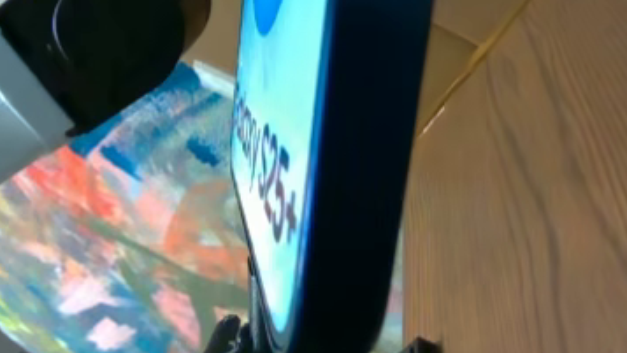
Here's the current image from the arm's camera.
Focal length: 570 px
distance from the spot at pixel 125,50 to the spot at pixel 123,197, in cm?
=> 86.5
Give the 3D distance separating the spot at pixel 41,220 and the spot at pixel 109,306. I need it in cm.
=> 25.6
What's the depth of the spot at pixel 123,197 in this frame, in cm?
=> 101.0
What is the distance between the camera and the spot at pixel 125,50, in cm?
=> 19.5
I'm trying to figure out if the spot at pixel 129,164 or the spot at pixel 9,294 is closer to the camera. Which?
=> spot at pixel 129,164
Please report the distance between the lens and the spot at pixel 109,306. I need it in cm.
=> 121.7
